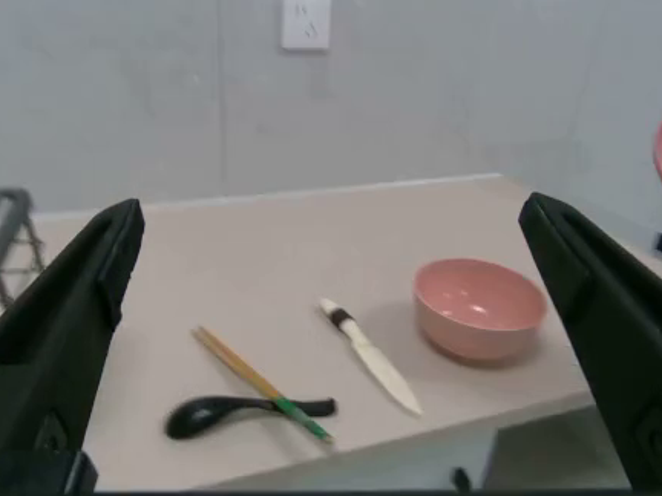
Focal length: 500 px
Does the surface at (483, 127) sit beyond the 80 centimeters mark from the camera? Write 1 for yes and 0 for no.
1
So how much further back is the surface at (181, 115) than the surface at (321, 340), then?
Subtracting the depth of the surface at (321, 340) from that of the surface at (181, 115) gives 25.0 centimeters.
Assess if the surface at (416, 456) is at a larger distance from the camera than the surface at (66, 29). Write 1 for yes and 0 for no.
0
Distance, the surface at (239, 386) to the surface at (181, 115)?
The 3D distance between the surface at (239, 386) and the surface at (181, 115) comes to 52.1 centimeters.
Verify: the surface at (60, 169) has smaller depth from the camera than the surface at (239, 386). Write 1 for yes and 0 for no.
0
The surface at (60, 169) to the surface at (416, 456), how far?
The surface at (60, 169) and the surface at (416, 456) sit about 71.0 centimeters from each other.
